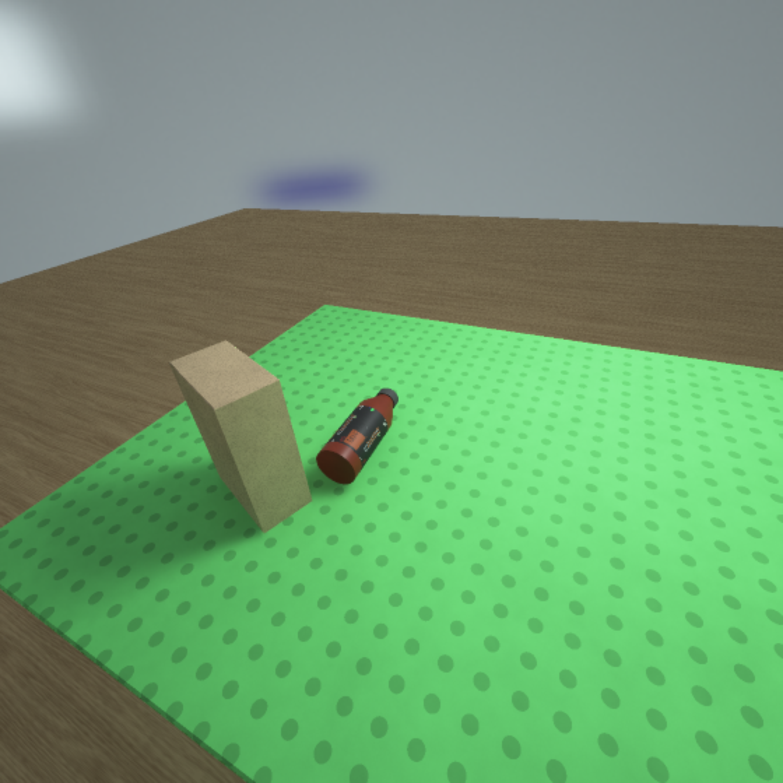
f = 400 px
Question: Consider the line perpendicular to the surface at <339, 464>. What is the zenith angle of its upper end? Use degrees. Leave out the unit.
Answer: 89

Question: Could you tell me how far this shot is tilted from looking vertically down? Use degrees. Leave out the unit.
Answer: 55

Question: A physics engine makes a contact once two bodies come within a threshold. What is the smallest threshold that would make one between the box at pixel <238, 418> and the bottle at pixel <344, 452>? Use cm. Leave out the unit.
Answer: 2.6

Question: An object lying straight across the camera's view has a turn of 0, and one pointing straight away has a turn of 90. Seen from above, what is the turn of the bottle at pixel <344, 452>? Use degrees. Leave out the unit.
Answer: 66

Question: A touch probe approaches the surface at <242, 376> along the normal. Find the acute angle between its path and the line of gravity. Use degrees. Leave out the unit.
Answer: 0

